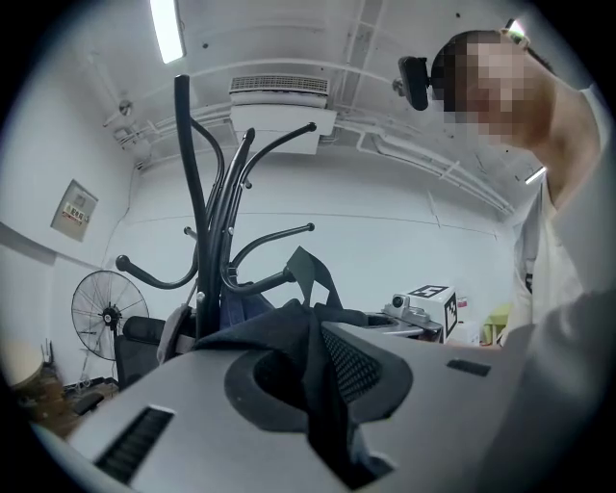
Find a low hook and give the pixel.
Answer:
(280, 237)

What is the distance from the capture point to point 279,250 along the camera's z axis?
48.53 inches

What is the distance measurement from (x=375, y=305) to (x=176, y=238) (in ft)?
6.588

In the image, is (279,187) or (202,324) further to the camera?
(279,187)

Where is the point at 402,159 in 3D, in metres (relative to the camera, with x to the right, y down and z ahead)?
(1.097, -1.035, 1.376)

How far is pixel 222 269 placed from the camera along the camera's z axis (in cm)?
18.1

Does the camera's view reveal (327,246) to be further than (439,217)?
No

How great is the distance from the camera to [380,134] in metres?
1.161

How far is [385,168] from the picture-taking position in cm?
175.0

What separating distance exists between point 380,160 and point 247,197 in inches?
73.53

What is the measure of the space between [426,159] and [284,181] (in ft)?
5.944

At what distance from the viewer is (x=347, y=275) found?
4.096 feet

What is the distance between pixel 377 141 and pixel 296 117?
87.7 centimetres

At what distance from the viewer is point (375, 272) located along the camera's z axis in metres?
1.293

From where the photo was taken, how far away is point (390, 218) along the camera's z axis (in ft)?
4.938

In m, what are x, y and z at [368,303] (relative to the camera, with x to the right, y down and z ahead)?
(0.528, 0.506, 1.200)

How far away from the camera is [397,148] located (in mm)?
1278

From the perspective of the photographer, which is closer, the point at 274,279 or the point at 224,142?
the point at 274,279
